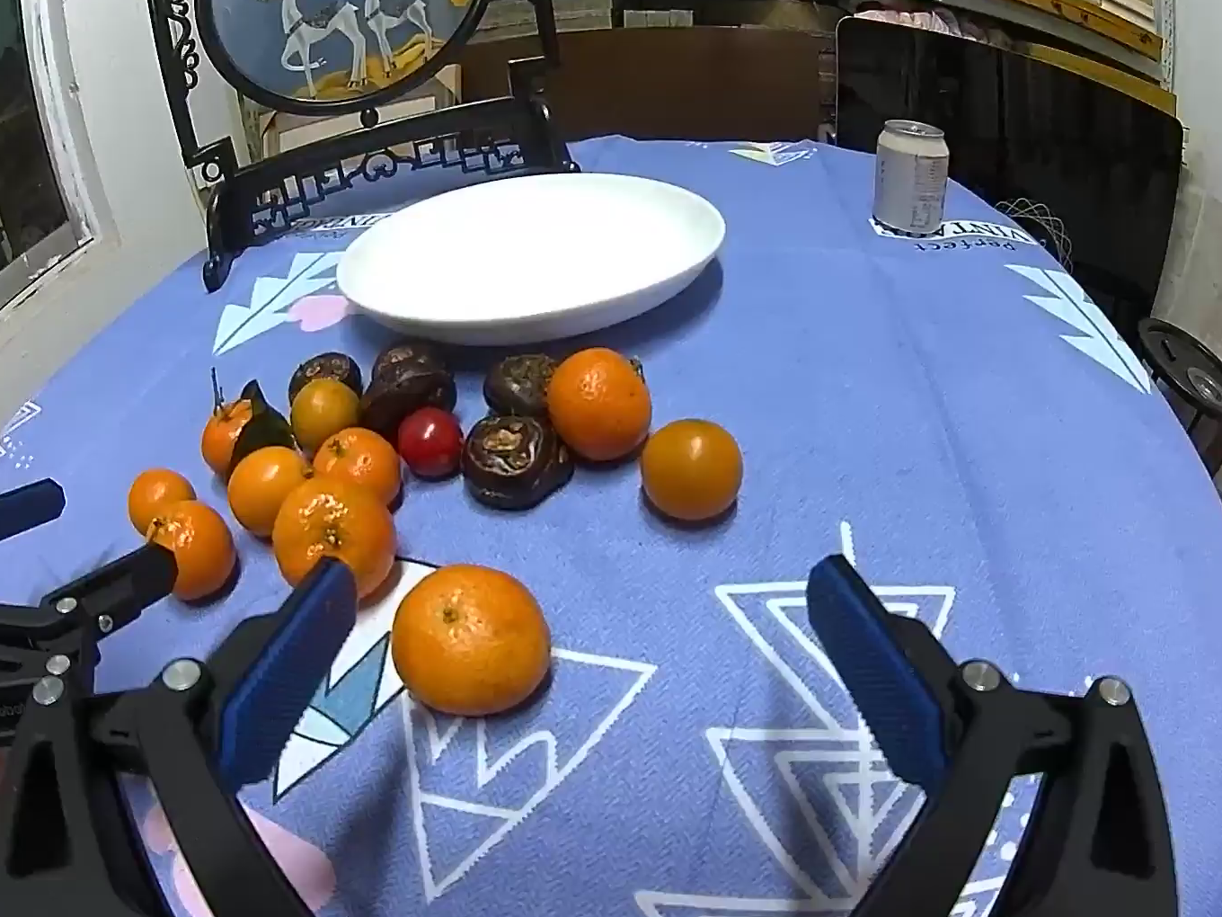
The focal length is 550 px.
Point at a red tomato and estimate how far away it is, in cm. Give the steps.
Position in the image: (432, 440)
Edges: (429, 407), (429, 478)
Span in the image = 478 - 407 = 71 px
Actual span ~ 3.0 cm
Depth = focal length * actual span / span in the image = 550 * 3.0 / 71 = 23.2 cm
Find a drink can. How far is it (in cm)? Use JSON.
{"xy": [911, 168], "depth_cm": 35.3}
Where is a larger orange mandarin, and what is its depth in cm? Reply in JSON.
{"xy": [467, 636], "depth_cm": 13.3}
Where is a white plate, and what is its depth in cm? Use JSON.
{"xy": [536, 258], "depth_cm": 37.5}
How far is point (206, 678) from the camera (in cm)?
6.1
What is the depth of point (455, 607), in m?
0.138
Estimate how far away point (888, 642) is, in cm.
7.3
